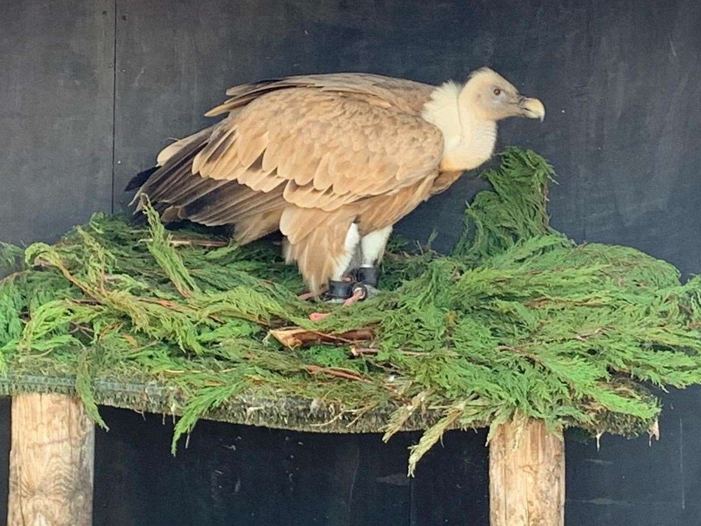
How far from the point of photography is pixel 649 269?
8.39ft

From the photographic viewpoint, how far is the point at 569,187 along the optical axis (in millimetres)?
3051

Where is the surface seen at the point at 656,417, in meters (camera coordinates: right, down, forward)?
(0.65, 0.33, 2.22)

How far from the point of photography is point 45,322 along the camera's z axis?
228 cm

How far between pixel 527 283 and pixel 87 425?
99 cm

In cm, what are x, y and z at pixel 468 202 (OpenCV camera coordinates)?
(34, -18, 306)

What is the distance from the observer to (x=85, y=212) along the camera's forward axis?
3.09 meters

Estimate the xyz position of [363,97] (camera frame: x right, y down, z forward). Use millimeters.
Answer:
(33, -405, 2576)

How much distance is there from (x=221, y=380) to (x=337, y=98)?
0.82 metres

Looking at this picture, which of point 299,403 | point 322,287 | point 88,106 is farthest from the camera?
point 88,106

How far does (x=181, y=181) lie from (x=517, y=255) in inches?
33.9

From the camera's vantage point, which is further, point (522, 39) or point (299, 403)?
point (522, 39)

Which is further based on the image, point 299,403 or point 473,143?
point 473,143

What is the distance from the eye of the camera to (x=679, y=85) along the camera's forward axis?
9.83 ft

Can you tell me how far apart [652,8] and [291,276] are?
4.26ft

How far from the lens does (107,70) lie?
3106 mm

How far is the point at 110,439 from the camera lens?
3.12 metres

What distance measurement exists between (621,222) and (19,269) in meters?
1.66

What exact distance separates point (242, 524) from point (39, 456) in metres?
1.03

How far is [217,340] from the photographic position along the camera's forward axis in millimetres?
2255

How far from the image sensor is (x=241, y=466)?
3136 mm

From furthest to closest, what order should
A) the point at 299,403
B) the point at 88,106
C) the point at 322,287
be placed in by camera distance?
the point at 88,106, the point at 322,287, the point at 299,403
